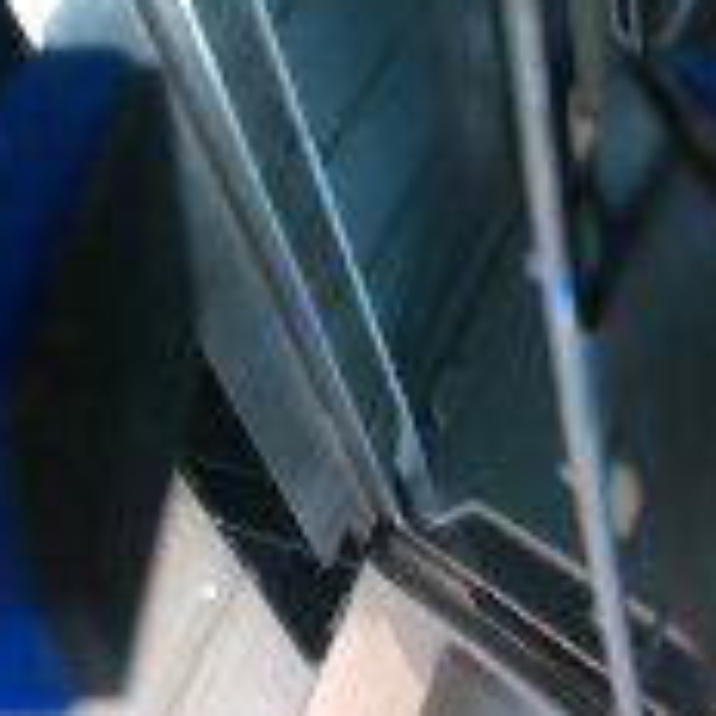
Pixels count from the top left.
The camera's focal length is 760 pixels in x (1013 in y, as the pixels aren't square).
Range to the spot at (373, 478) in cm? 16.8 cm
Range to the spot at (521, 342) in cm? 17.9 cm
Range to the spot at (515, 237) in cm? 19.2 cm
